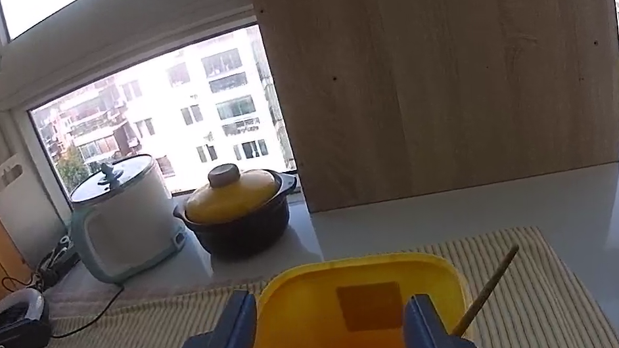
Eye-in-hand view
**how big is the yellow lid lengthwise**
Approximately 5.6 inches.

**What distance is the rice cooker at x=123, y=224 from the camera at?**
Approximately 22.6 inches.

